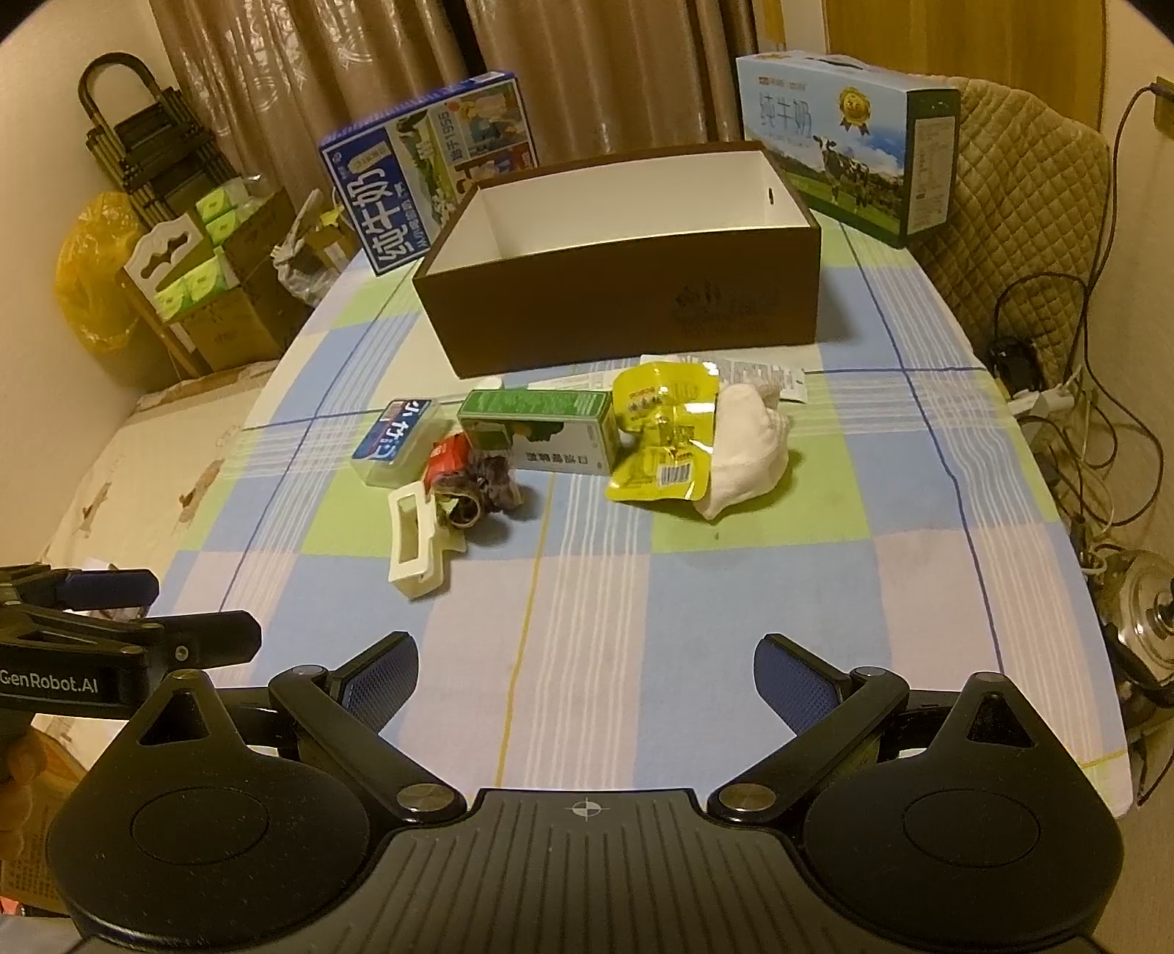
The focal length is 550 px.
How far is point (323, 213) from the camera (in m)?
1.154
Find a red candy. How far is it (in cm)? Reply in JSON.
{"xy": [448, 459], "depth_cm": 42.4}
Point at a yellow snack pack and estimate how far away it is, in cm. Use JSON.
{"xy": [661, 434], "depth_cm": 37.7}
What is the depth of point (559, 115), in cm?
135.9
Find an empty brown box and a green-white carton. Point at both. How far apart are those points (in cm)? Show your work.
Empty brown box: pixel (624, 309), depth ≈ 44.2 cm
Green-white carton: pixel (544, 430), depth ≈ 39.1 cm
Gap across the image ≈ 12.8 cm
Depth gap = 44.2 − 39.1 = 5.1 cm
Distance = √(gap across the image² + depth gap²) = √(12.8² + 5.1²) = 13.8 cm
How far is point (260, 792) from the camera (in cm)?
5.1
